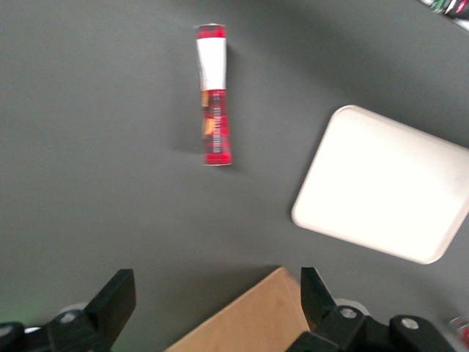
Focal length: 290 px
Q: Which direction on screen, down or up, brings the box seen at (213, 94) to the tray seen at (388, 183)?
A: down
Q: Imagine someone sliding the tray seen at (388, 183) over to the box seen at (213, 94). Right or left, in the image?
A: left
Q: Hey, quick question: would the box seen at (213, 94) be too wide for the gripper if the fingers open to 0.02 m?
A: yes
